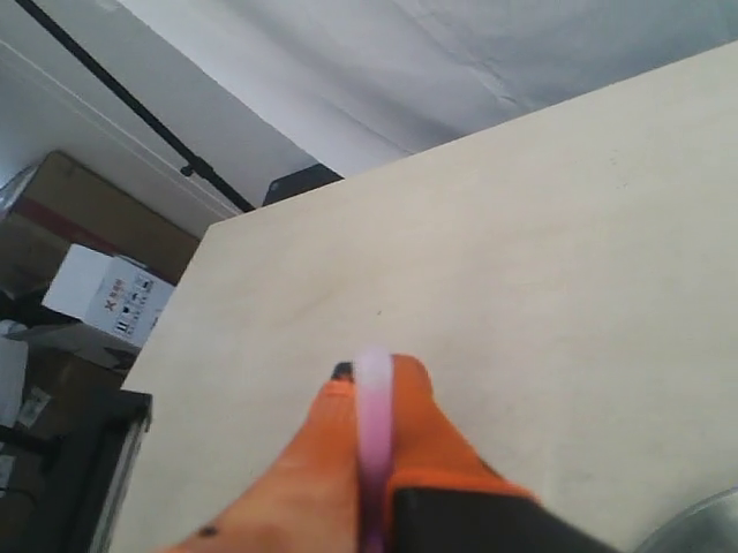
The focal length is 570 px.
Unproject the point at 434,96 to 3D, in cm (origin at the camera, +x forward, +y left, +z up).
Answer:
(83.7, -9.8, 22.6)

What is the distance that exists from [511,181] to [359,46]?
36.6cm

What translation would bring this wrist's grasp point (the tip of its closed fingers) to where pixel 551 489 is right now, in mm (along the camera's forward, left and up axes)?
(254, -119, -123)

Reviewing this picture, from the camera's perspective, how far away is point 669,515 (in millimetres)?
325

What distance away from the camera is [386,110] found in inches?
35.25

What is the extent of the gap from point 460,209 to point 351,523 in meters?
0.55

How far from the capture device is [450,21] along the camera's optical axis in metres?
0.73

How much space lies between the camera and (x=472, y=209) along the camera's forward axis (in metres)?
0.59

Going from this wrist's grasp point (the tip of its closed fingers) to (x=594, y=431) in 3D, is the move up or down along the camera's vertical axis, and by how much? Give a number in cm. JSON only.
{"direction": "down", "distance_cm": 8.7}

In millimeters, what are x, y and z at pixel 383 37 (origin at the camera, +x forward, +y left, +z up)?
(791, -22, 295)

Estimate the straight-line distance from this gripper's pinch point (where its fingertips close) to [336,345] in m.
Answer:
0.48

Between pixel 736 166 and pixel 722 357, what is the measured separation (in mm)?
159

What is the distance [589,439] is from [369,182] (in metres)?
0.45

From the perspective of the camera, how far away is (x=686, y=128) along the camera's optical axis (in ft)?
1.58

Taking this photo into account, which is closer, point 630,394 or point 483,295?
point 630,394

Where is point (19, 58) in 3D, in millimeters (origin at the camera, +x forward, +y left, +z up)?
(1626, 988, 545)

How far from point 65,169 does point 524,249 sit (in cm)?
184.1

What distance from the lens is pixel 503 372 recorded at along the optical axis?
1.474 ft

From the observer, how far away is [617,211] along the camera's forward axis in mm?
474

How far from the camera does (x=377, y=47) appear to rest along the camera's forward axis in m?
0.81

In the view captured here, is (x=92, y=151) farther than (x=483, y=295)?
Yes

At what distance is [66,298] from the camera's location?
4.698 ft

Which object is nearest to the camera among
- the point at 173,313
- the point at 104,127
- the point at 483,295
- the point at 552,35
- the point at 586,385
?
the point at 586,385

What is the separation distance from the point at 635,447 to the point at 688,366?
62 mm

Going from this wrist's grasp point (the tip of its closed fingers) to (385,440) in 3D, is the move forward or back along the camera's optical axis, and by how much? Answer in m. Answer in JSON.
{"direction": "back", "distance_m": 0.033}

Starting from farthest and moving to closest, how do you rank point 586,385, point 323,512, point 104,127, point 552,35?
point 104,127
point 552,35
point 586,385
point 323,512

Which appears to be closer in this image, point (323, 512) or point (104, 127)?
point (323, 512)
